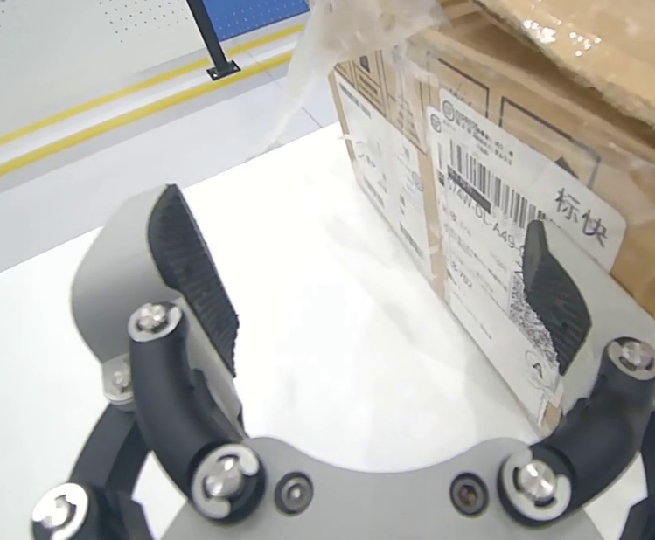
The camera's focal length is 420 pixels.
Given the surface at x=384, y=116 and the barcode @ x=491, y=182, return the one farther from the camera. the surface at x=384, y=116
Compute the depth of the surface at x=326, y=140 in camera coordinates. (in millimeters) 358 millimeters
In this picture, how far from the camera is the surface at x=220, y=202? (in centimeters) 34.5 centimeters
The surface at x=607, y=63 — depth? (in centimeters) 7.1 centimeters
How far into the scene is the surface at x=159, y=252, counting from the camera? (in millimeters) 96 millimeters
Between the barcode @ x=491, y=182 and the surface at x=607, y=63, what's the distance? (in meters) 0.057 meters
